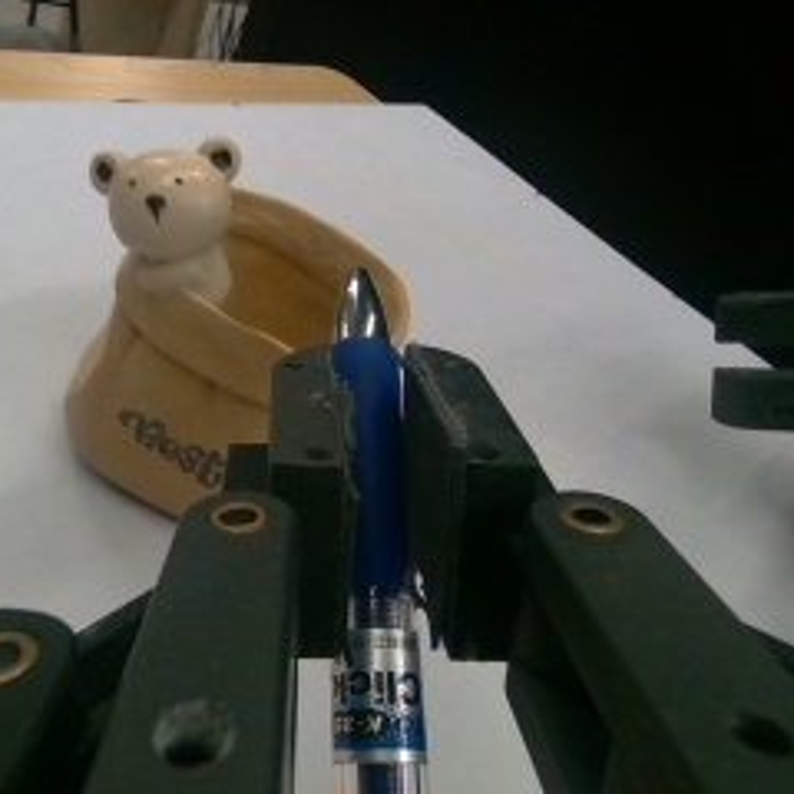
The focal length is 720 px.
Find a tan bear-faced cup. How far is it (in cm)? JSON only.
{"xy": [190, 272], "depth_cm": 16.8}
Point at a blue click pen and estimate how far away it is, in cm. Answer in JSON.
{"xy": [378, 719], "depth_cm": 7.6}
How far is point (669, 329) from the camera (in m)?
0.443
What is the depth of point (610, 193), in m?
1.093
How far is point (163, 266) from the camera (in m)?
0.167
